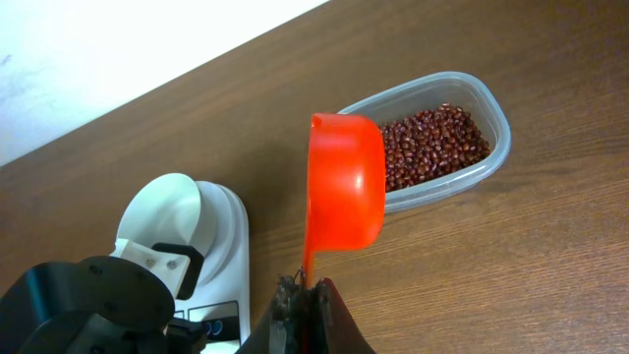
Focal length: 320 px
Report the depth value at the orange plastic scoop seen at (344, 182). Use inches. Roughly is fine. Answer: Its depth is about 4 in.
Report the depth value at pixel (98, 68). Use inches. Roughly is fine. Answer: Its depth is about 24 in.
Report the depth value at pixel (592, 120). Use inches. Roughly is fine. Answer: Its depth is about 12 in.
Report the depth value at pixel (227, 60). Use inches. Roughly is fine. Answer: Its depth is about 23 in.
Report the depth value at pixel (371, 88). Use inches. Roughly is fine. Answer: Its depth is about 17 in.
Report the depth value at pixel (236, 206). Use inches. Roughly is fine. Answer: Its depth is about 16 in.
